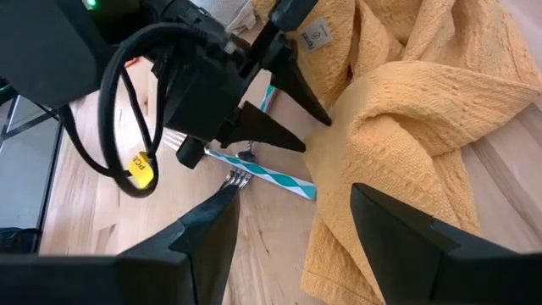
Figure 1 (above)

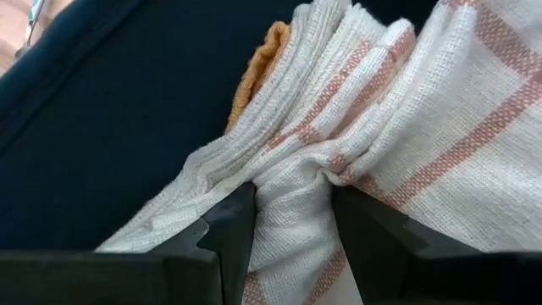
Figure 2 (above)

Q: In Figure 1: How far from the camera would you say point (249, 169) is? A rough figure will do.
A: The depth is 12 inches.
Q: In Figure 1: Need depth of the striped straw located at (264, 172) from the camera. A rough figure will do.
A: Somewhere near 11 inches.
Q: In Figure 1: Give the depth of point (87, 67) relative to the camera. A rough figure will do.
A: Roughly 6 inches from the viewpoint.
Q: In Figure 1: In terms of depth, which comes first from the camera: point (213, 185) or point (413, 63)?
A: The closer one is point (413, 63).
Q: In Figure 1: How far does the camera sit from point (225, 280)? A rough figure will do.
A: The camera is 3 inches from point (225, 280).
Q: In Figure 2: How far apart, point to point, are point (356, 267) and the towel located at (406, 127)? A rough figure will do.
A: The distance is about 2 inches.
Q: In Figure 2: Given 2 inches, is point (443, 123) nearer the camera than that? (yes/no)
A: no
